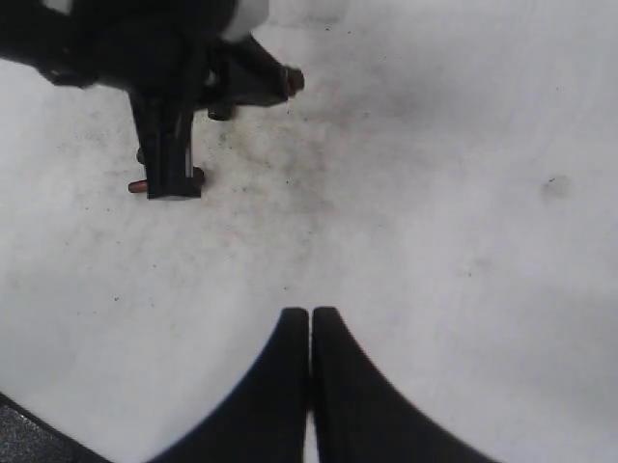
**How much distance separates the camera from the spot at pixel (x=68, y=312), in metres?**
0.425 metres

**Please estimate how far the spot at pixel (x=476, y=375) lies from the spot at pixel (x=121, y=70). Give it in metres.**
0.261 metres

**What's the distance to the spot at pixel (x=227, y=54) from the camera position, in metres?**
0.235 metres

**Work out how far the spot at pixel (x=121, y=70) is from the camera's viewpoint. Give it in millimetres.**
203 millimetres

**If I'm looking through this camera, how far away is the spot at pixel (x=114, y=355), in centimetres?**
40.0 centimetres

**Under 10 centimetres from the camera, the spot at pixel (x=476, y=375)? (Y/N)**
N

